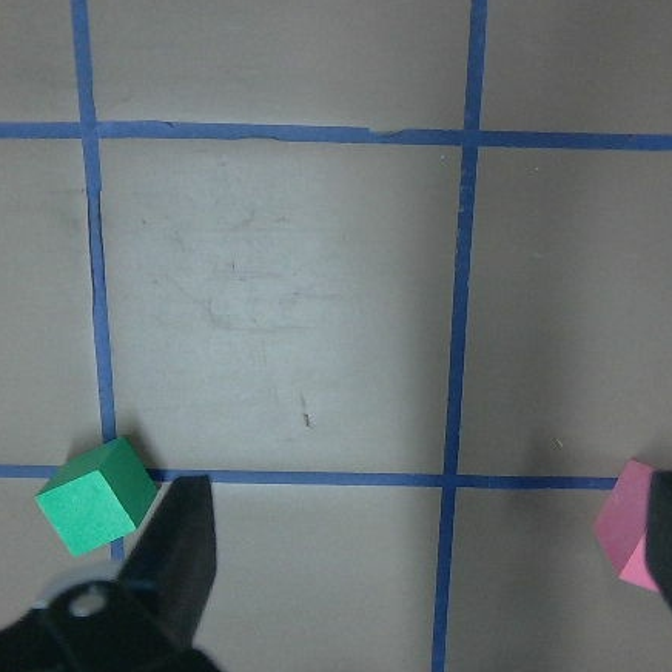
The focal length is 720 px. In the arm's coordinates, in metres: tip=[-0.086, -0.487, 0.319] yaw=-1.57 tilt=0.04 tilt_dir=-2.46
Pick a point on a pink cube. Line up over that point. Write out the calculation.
Pink cube: pixel (620, 526)
Going straight down, the gripper lands at: (394, 256)
Offset right in the image ≈ 0.151 m
Offset up in the image ≈ -0.185 m
Image right, in the arm's axes = (cos(yaw), sin(yaw)) = (cos(-1.57), sin(-1.57)) = (0.001, -1.000)
Image up, in the arm's axes = (-sin(yaw), cos(yaw)) = (1.000, 0.001)
Move = offset right · image right + offset up · image up = 0.151 · (0.001, -1.000) + (-0.185) · (1.000, 0.001) = (-0.185, -0.151) m
Target = tip + move = (-0.086, -0.487) + (-0.185, -0.151) = (-0.271, -0.638) m
Length of the move = √((-0.185)² + (-0.151)²) = 0.239 m
Lined up already (within 0.02 m)? 0.239 ≥ 0.02, so no
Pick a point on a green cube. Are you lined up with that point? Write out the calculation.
Green cube: pixel (96, 500)
Going straight down, the gripper lands at: (394, 256)
Offset right in the image ≈ -0.193 m
Offset up in the image ≈ -0.146 m
Image right, in the arm's axes = (cos(yaw), sin(yaw)) = (cos(-1.57), sin(-1.57)) = (0.001, -1.000)
Image up, in the arm's axes = (-sin(yaw), cos(yaw)) = (1.000, 0.001)
Move = offset right · image right + offset up · image up = -0.193 · (0.001, -1.000) + (-0.146) · (1.000, 0.001) = (-0.146, 0.193) m
Target = tip + move = (-0.086, -0.487) + (-0.146, 0.193) = (-0.232, -0.294) m
Length of the move = √((-0.146)² + 0.193²) = 0.242 m
Lined up (within 0.02 m)? 0.242 ≥ 0.02, so no
